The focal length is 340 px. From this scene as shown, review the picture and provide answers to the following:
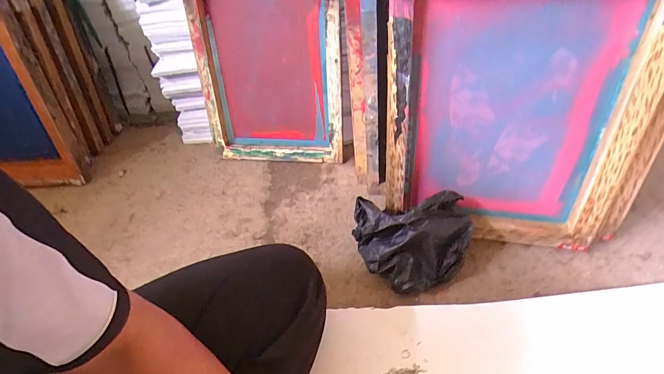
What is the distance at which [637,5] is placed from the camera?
0.427 metres

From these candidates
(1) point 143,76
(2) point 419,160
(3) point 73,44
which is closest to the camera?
(2) point 419,160

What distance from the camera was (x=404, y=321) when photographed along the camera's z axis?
56.8 centimetres

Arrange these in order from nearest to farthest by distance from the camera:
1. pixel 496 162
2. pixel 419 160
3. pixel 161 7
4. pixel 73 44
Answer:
pixel 496 162, pixel 419 160, pixel 161 7, pixel 73 44

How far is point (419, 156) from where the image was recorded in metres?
0.663

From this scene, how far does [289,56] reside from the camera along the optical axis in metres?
0.779

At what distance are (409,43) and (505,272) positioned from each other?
44.5 centimetres

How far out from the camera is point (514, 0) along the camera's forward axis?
44.9 centimetres

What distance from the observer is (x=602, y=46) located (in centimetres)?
47.7

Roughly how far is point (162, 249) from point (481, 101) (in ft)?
2.266

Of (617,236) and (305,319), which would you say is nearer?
(305,319)

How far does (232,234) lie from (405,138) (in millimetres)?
417

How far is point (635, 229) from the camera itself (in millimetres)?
659

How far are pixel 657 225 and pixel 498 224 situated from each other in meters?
0.313

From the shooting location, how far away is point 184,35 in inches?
30.21

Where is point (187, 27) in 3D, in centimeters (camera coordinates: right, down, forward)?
(-31.5, -34.8, 75.0)

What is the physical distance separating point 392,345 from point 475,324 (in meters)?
0.141

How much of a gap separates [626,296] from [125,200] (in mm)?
1020

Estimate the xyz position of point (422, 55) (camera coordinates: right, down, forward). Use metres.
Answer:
(0.141, -0.204, 0.535)

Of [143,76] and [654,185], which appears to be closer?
[654,185]

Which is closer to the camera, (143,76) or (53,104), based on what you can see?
(53,104)

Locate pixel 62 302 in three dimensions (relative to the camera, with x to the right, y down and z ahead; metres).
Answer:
(-0.206, 0.089, 0.263)

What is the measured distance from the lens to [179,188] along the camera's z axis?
85.5cm
